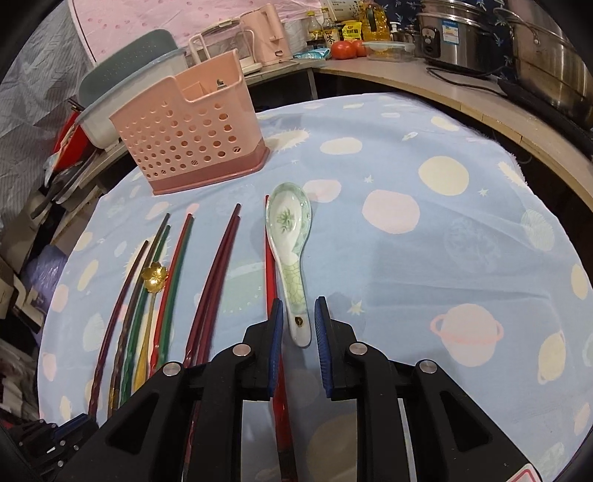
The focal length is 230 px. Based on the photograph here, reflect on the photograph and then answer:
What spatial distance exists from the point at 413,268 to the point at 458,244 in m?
0.044

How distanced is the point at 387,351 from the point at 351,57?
0.871 meters

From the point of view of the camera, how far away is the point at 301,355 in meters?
0.121

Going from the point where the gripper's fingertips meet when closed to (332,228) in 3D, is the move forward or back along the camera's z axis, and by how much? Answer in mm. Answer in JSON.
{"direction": "forward", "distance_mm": 44}

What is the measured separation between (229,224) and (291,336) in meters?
0.116

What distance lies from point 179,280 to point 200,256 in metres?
0.028

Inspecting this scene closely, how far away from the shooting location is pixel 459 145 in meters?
0.210

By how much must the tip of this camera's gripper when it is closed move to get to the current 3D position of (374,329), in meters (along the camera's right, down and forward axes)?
(0.042, 0.009, -0.008)

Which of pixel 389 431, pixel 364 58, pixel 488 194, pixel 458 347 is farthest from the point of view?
pixel 364 58

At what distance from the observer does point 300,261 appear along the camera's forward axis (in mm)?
161

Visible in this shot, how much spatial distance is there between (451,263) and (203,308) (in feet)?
0.580

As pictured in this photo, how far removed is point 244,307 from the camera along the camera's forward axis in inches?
5.83

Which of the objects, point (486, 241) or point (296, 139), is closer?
point (486, 241)

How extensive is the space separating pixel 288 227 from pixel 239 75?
0.600 feet

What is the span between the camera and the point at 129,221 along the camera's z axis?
0.872 feet

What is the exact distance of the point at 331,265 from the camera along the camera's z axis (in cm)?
15.4

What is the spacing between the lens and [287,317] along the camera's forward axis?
0.451 feet

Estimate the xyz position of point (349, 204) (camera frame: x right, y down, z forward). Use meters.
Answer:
(0.043, -0.037, 0.185)

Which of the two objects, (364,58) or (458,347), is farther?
(364,58)

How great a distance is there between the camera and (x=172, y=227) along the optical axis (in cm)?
22.5

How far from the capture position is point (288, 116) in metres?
0.318

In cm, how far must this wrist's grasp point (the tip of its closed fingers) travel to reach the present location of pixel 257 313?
3.1

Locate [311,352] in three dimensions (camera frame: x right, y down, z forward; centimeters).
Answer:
(0.7, 5.8, 12.1)

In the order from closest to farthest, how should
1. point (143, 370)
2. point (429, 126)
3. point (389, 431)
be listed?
point (389, 431) → point (143, 370) → point (429, 126)

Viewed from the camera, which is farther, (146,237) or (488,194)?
(146,237)

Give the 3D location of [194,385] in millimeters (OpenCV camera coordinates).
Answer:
(-36, 48, 64)

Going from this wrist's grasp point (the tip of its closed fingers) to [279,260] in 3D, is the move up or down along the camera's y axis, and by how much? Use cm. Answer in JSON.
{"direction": "up", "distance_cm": 2.9}
